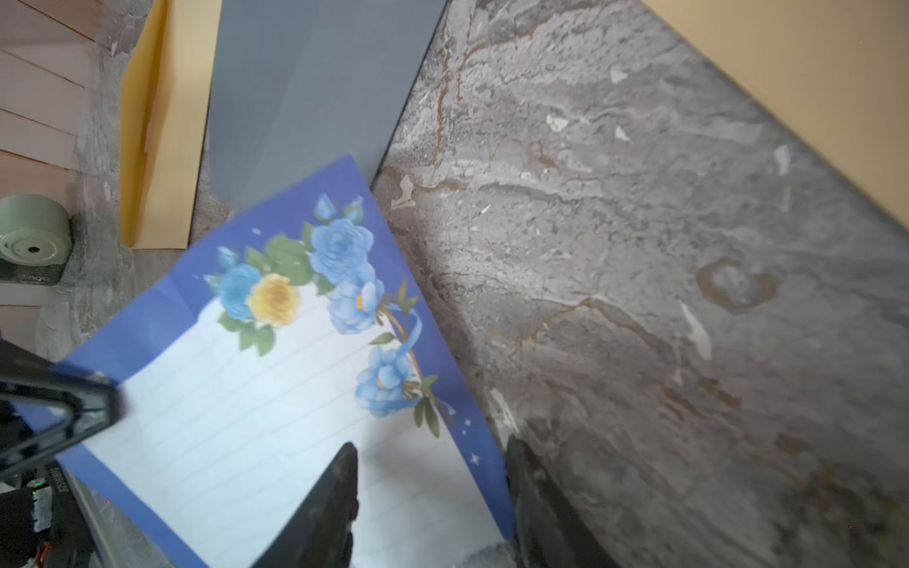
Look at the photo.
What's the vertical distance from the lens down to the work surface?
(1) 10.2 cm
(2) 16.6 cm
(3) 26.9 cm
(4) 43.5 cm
1
